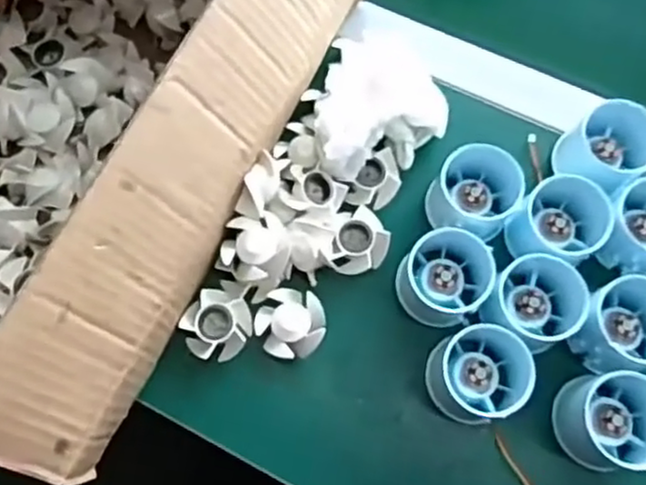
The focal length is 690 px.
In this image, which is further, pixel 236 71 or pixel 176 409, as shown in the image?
pixel 176 409

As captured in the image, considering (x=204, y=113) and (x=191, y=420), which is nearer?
(x=204, y=113)

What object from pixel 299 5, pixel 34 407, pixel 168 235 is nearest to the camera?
pixel 34 407

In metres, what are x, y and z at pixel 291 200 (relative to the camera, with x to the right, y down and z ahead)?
(-0.021, -0.028, 0.453)

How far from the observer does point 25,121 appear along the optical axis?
17.48 inches

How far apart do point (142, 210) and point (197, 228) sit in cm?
4.3

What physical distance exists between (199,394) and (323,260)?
0.12 metres

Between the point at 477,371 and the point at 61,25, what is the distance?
37.8cm

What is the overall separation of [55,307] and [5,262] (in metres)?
0.09

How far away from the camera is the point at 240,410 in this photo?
0.46 m

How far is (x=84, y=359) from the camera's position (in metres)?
0.37

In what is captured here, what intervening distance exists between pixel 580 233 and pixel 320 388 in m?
0.20

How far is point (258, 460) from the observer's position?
45.2 centimetres

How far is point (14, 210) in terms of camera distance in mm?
425

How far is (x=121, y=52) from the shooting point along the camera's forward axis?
1.580 feet

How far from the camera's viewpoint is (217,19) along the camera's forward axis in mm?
389

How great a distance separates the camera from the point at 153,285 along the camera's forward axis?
1.275 feet

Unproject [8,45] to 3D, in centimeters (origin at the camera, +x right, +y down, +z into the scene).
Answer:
(-23.1, -14.4, 48.4)

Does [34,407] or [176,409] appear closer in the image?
[34,407]

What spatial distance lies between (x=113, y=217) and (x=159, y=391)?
0.451ft

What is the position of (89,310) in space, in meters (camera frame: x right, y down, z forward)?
(-0.124, 0.036, 0.363)

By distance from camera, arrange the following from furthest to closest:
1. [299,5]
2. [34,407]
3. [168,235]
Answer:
[299,5] > [168,235] > [34,407]

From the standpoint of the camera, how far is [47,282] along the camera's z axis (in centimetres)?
34.5
